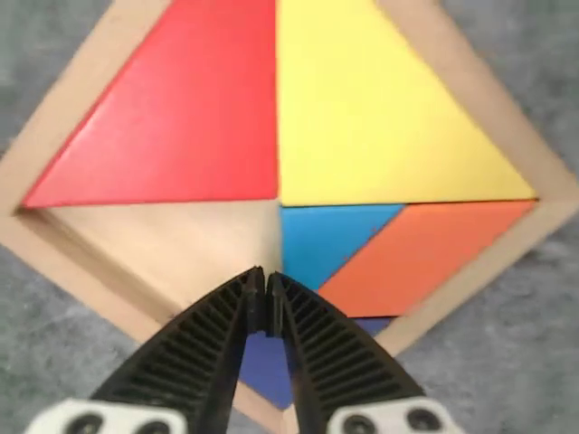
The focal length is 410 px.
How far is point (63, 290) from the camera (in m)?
0.131
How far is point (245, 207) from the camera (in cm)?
11.9
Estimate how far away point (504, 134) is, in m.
0.107
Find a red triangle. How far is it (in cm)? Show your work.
Location: (181, 117)
Opposite edges: (148, 36), (150, 202)
Size in pixels = √((150 − 148)² + (202 − 36)²) = 166 px
Real size ≈ 4.2 cm
Distance = focal length × real size / size in pixels = 410 × 4.2 / 166 = 10.4 cm
